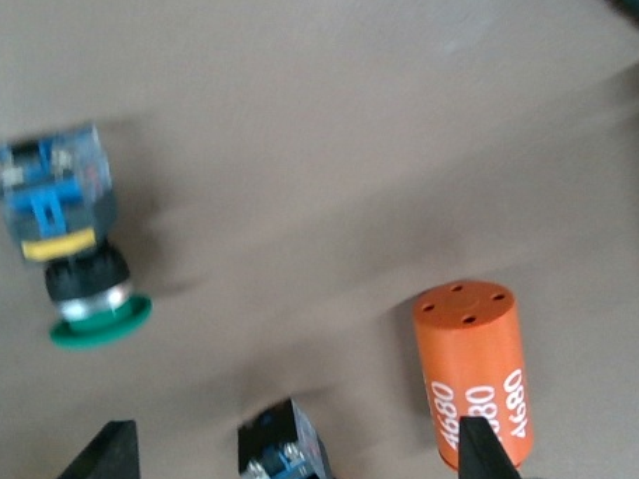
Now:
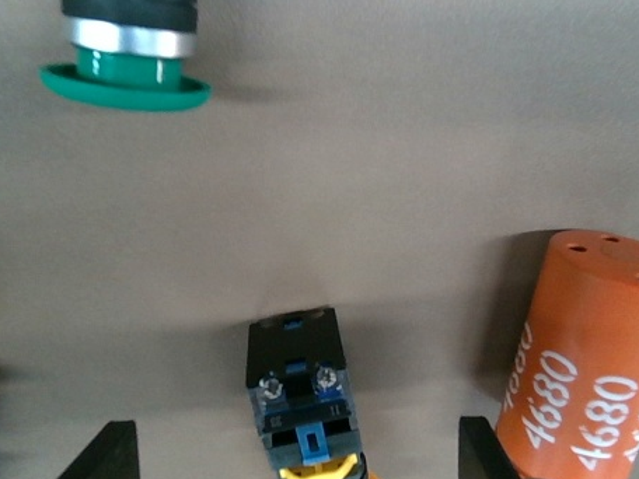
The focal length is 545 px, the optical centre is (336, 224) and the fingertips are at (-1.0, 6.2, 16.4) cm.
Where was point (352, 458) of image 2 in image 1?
out of view
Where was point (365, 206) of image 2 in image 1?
[284, 325]
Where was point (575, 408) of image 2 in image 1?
[462, 415]
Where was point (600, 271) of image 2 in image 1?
[441, 323]
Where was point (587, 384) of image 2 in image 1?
[462, 397]
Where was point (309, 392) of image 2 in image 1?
[281, 463]
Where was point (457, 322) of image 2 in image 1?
[382, 376]
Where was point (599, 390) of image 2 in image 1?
[470, 399]
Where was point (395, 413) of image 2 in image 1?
[369, 452]
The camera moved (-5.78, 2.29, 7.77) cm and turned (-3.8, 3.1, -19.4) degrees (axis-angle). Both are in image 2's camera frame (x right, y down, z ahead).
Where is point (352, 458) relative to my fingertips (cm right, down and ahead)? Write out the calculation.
In image 1: out of view, so can't triangulate
Depth by eye ≈ 16.7 cm
Right of the camera = (x - centre x) * depth / focal length = (352 - 336) * 16.7 / 545 = 0.5 cm
Down from the camera = (y - centre y) * depth / focal length = (458 - 224) * 16.7 / 545 = 7.2 cm
Offset = (right, down, depth) - fingertips = (0.5, 7.2, 16.7) - (-1.0, 6.2, 16.4) = (1.5, 1.0, 0.3) cm
Would the fingertips close on that exact spot? maybe
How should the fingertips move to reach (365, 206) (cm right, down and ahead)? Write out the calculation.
In image 1: (284, 325)
Lens distortion: small
Without the rotation = (284, 325) rotated by (3.8, -3.1, 19.4) degrees = (231, 262)
Parallax in x = 231 - 365 = -134 px
Pixels from centre = 231 - 336 = -105 px
Depth = (focal length * move right - pixels from centre * move ahead) / parallax = (545 * (-5.78) - (-105) * 7.77) / (-134) = (-3150.1 - (-815.85)) / (-134) = -2334.25 / (-134) = 17.4 cm
Right of the camera = (x - centre x) * depth / focal length = (365 - 336) * 17.4 / 545 = 0.9 cm
Down from the camera = (y - centre y) * depth / focal length = (206 - 224) * 17.4 / 545 = -0.6 cm
Offset = (right, down, depth) - fingertips = (0.9, -0.6, 17.4) - (-1.0, 6.2, 16.4) = (1.9, -6.8, 1.0) cm
Would the fingertips close on that exact spot? no
